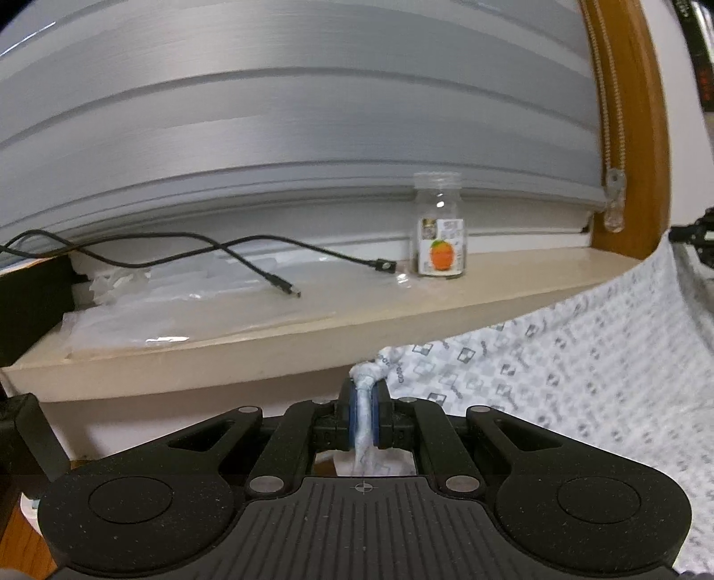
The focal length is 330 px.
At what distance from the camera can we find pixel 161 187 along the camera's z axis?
0.719ft

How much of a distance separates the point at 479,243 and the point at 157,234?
1.072ft

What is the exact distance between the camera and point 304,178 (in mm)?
254

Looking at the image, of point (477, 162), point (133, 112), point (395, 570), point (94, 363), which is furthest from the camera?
point (477, 162)

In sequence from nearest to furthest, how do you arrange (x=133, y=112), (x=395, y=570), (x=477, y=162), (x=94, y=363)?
1. (x=395, y=570)
2. (x=94, y=363)
3. (x=133, y=112)
4. (x=477, y=162)

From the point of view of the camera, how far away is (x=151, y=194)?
217mm

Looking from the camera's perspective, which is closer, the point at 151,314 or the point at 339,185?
the point at 151,314

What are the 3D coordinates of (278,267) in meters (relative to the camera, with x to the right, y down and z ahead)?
(-0.071, -0.032, 0.268)

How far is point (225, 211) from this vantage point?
0.812ft

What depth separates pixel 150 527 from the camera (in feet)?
0.13

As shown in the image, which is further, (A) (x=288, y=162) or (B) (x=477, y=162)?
(B) (x=477, y=162)

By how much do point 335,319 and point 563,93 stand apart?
40.2 centimetres

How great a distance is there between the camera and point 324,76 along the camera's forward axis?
0.23m

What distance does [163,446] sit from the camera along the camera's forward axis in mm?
67

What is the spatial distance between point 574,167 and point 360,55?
30.1cm

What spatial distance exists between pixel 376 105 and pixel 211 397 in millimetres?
273

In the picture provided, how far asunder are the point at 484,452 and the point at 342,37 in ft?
1.02

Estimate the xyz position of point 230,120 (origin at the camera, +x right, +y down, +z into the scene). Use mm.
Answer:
(-106, -147, 221)

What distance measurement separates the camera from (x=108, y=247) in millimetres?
219

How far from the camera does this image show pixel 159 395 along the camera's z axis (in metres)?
0.21

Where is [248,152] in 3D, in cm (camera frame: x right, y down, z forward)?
(-9.2, -12.2, 23.4)

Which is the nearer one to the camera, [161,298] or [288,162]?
[161,298]

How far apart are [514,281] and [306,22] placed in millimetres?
290
